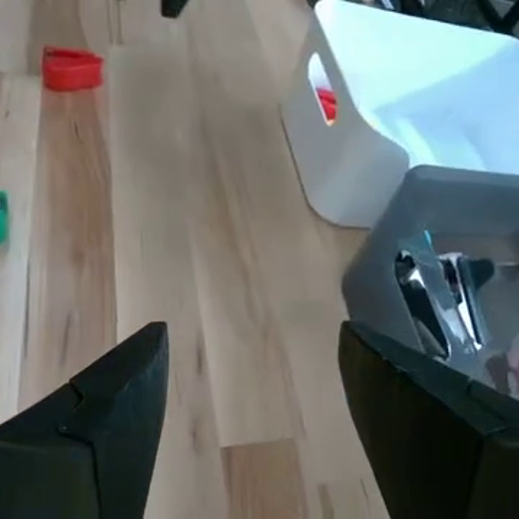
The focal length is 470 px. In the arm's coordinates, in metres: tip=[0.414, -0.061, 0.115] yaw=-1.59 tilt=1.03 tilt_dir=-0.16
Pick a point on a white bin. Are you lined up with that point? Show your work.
White bin: pixel (433, 81)
Going straight down, the gripper lands at: (176, 466)
Error right in the image ≈ 0.184 m
Error up in the image ≈ 0.292 m
Image right, in the arm's axes = (cos(yaw), sin(yaw)) = (cos(-1.59), sin(-1.59)) = (-0.019, -1.000)
Image up, in the arm's axes = (-sin(yaw), cos(yaw)) = (1.000, -0.019)
Move = error right × image right + error up × image up = 0.184 × (-0.019, -1.000) + 0.292 × (1.000, -0.019) = (0.289, -0.190) m
Target = tip + move = (0.414, -0.061) + (0.289, -0.190) = (0.703, -0.251) m
Distance to move = √(0.289² + (-0.190)²) = 0.346 m
Lined up (within 0.02 m)? 0.346 ≥ 0.02, so no
